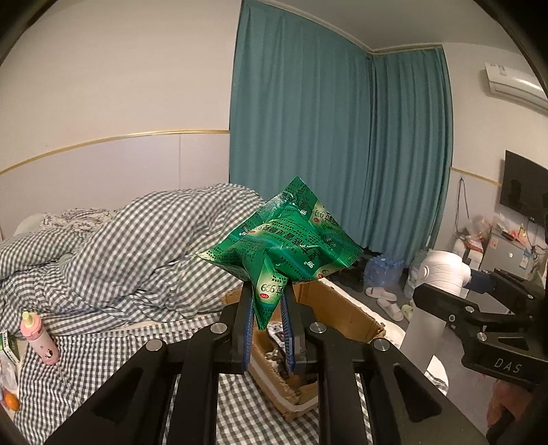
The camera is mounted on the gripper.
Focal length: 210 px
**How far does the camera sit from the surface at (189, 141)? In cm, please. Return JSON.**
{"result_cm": 115.9}

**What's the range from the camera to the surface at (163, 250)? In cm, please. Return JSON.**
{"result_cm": 49.0}

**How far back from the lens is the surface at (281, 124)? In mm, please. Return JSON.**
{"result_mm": 1443}

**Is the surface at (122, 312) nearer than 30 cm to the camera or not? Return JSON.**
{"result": false}

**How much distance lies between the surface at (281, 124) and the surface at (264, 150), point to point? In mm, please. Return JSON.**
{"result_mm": 251}

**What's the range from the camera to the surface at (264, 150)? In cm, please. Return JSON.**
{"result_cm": 146.7}

